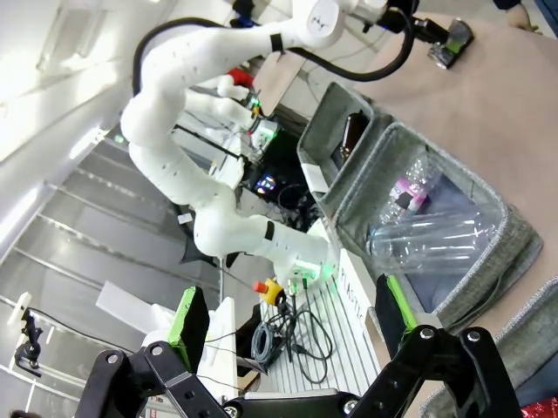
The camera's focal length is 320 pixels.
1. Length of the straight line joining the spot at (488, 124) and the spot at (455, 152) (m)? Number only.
0.091
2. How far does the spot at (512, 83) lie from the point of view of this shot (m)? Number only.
0.417
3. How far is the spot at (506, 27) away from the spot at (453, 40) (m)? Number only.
0.144
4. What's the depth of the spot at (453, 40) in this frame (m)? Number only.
0.570
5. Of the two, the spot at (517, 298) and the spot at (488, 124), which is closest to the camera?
spot at (517, 298)
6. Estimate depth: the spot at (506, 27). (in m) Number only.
0.447
